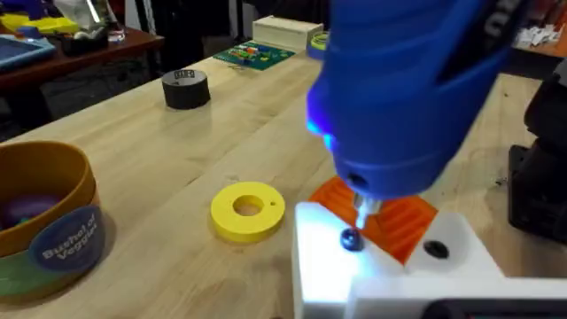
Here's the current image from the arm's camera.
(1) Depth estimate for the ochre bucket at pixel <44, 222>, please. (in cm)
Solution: From the viewpoint of this photo, the ochre bucket at pixel <44, 222> is 25.5 centimeters away.
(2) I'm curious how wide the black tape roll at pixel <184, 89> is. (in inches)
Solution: Width-wise, the black tape roll at pixel <184, 89> comes in at 3.2 inches.
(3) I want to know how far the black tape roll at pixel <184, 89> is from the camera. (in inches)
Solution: From where the picture was taken, the black tape roll at pixel <184, 89> is about 23.4 inches away.
